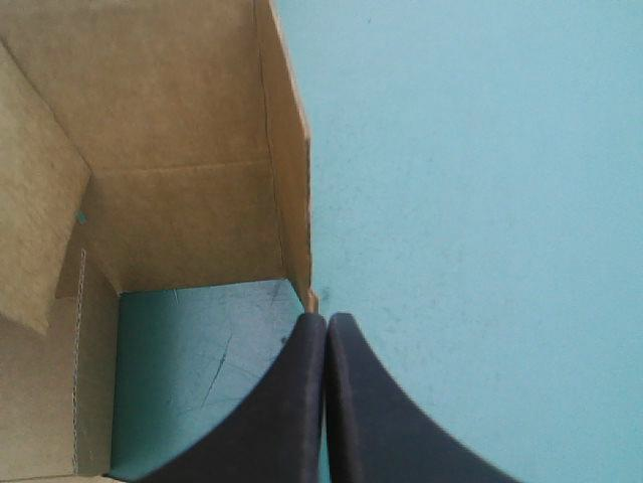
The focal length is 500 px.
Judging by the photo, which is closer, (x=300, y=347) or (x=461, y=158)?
(x=300, y=347)

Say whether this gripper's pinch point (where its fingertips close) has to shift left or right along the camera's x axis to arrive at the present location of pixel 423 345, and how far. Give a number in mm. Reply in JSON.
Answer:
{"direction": "right", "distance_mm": 61}

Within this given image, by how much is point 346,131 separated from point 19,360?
0.818 feet

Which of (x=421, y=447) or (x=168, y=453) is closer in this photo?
(x=421, y=447)

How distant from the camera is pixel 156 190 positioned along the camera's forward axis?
0.233m

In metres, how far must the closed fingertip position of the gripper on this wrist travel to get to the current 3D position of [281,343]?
0.185

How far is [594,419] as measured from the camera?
291 mm

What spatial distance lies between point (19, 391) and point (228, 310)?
4.93 inches

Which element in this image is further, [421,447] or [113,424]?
[113,424]

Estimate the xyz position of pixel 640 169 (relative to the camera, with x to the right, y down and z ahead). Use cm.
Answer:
(22.2, -3.4, 34.8)

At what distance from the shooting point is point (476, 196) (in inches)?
13.30

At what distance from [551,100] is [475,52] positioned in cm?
6.5

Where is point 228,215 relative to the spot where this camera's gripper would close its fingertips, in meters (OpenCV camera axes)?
(-0.048, -0.033, 0.132)

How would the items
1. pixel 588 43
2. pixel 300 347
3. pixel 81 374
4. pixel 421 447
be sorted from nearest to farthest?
1. pixel 421 447
2. pixel 300 347
3. pixel 81 374
4. pixel 588 43

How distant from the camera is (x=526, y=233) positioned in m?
0.330

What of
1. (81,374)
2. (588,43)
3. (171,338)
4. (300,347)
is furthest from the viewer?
(588,43)

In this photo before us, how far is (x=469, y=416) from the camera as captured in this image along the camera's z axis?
29.0cm

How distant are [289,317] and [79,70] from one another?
183mm

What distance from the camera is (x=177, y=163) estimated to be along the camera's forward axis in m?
0.220

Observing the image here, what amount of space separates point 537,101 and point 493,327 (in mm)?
171

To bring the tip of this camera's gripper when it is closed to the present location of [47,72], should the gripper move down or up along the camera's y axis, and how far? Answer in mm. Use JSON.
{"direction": "up", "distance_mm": 83}

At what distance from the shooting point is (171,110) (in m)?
0.196

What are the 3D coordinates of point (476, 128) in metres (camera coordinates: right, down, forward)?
(0.112, -0.064, 0.356)

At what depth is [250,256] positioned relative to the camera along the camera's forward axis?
0.288m

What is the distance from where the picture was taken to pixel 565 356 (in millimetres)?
303

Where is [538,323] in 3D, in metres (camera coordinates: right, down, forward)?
(0.135, 0.065, 0.310)

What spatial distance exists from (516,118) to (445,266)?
12.6 centimetres
